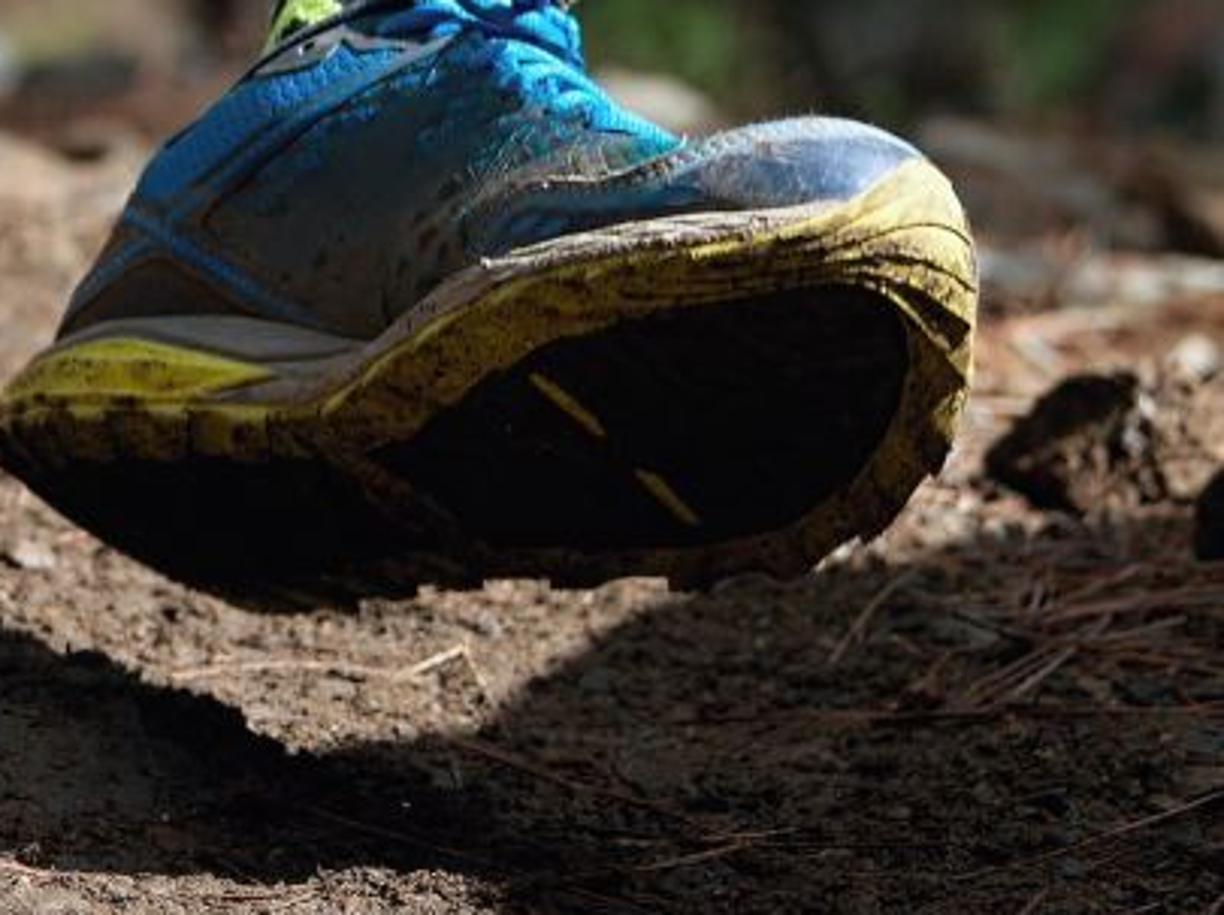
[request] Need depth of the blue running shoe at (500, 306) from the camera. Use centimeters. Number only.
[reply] 107.6
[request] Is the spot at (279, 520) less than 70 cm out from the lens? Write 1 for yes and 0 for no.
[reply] 0
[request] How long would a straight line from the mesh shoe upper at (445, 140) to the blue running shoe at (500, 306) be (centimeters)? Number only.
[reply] 7.0
